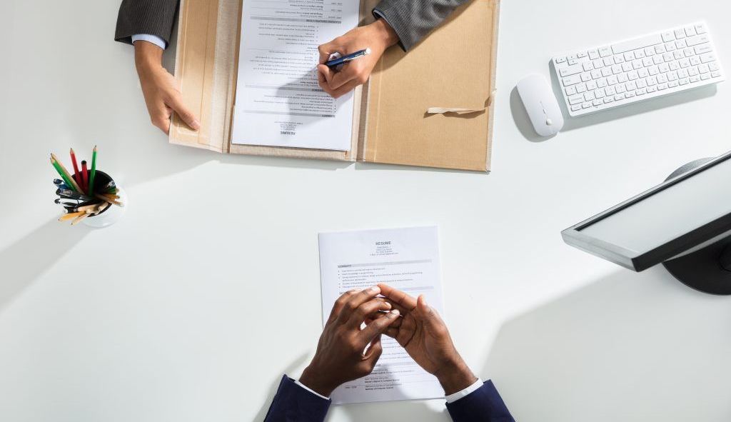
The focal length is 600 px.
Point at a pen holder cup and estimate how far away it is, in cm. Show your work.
Location: (110, 210)
Edge pixels: (104, 227), (108, 174)
Apparent size = sqrt((108 - 104)^2 + (227 - 174)^2) = 53 px
Real size: about 8.7 cm
Distance from the camera = focal length * real size / apparent size = 600 * 8.7 / 53 = 98.5 cm
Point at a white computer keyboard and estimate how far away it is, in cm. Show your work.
Location: (637, 69)
Edge pixels: (561, 86), (714, 52)
Apparent size = sqrt((714 - 561)^2 + (86 - 52)^2) = 157 px
Real size: about 26.7 cm
Distance from the camera = focal length * real size / apparent size = 600 * 26.7 / 157 = 102.0 cm
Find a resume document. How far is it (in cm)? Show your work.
Location: (394, 270)
Edge pixels: (377, 230), (392, 399)
Apparent size = sqrt((392 - 377)^2 + (399 - 230)^2) = 170 px
Real size: about 29.0 cm
Distance from the camera = focal length * real size / apparent size = 600 * 29.0 / 170 = 102.4 cm
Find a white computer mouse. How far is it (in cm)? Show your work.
Location: (541, 104)
Edge pixels: (527, 76), (554, 133)
Apparent size = sqrt((554 - 527)^2 + (133 - 76)^2) = 63 px
Real size: about 10.8 cm
Distance from the camera = focal length * real size / apparent size = 600 * 10.8 / 63 = 102.9 cm
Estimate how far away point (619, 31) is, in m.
1.044
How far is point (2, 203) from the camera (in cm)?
102.8
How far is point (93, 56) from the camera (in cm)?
104.1
